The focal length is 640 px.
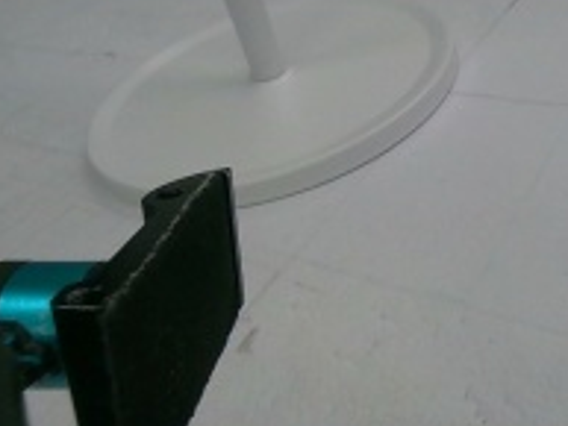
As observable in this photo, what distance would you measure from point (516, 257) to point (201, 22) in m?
0.349

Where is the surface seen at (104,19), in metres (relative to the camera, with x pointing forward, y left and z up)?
(0.564, 0.146, 0.163)

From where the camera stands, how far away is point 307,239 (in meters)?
0.262

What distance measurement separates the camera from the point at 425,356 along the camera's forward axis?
200 mm

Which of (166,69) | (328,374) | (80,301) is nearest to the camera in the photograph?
(80,301)

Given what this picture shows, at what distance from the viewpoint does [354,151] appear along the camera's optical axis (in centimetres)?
28.4

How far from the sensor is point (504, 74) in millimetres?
310

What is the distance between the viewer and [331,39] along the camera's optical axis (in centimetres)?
37.3

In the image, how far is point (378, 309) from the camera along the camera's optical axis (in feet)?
0.727

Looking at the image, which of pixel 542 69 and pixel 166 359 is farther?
pixel 542 69

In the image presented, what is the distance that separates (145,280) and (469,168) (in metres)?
0.210

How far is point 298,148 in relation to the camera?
29.3cm

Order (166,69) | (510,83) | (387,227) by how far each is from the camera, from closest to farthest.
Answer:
(387,227), (510,83), (166,69)

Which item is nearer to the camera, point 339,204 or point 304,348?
point 304,348

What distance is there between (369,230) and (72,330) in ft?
0.630

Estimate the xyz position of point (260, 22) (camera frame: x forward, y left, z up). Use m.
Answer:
(0.342, 0.011, 0.101)

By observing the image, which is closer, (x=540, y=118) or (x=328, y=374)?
(x=328, y=374)

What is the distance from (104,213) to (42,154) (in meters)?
0.095

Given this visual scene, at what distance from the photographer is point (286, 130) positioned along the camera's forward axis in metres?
0.309

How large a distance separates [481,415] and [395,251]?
77 millimetres

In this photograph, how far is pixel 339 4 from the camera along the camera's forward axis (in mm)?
410

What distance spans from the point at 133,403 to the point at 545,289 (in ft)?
0.538

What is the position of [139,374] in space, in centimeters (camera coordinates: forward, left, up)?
(7.5, 1.5, -1.8)
